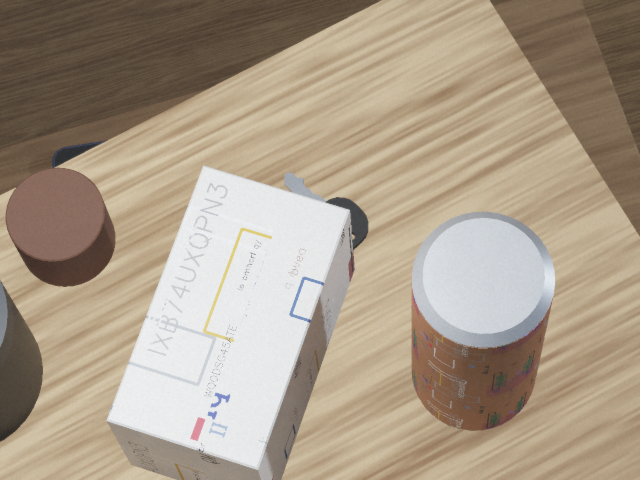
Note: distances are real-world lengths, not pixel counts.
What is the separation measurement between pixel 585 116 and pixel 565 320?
0.572 meters

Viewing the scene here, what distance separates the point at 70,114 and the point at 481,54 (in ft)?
4.168

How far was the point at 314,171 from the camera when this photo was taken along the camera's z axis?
92.7 centimetres

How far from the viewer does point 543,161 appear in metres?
0.924

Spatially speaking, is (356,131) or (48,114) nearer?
(356,131)

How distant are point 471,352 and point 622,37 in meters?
1.447

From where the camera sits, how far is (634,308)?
90.0cm

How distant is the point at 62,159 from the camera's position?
57.09 inches

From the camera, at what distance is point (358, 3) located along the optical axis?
219.6 centimetres

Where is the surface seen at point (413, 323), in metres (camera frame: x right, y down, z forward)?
(0.036, 0.032, 0.805)

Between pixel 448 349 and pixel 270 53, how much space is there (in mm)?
1427

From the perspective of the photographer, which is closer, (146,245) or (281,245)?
(281,245)

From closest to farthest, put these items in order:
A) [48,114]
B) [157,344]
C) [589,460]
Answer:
[157,344]
[589,460]
[48,114]

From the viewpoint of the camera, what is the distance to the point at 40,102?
85.56 inches

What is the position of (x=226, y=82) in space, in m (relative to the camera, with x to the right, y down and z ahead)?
(-0.042, -0.071, 0.943)

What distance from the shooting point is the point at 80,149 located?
57.16 inches

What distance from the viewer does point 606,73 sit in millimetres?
1463

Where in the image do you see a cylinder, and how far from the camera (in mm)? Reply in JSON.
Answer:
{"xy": [61, 227], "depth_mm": 885}
